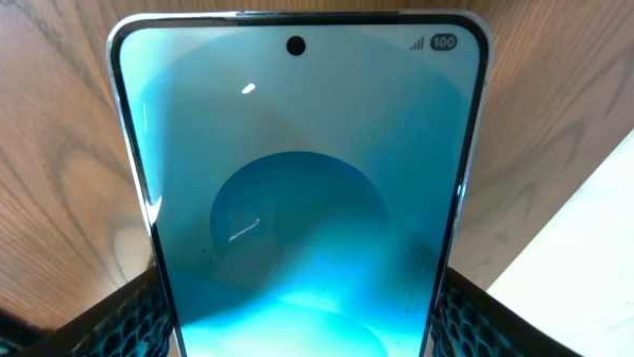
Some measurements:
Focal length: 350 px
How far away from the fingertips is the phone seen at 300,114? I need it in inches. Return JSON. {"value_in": 2.0}
